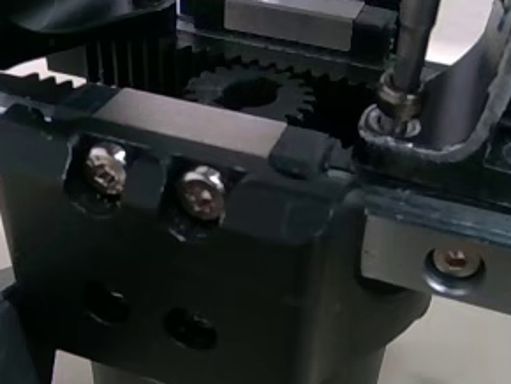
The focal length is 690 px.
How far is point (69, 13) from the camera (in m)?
0.091
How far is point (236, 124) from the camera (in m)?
0.073
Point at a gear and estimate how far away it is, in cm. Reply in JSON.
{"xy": [258, 90], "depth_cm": 9.3}
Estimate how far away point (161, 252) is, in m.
0.069
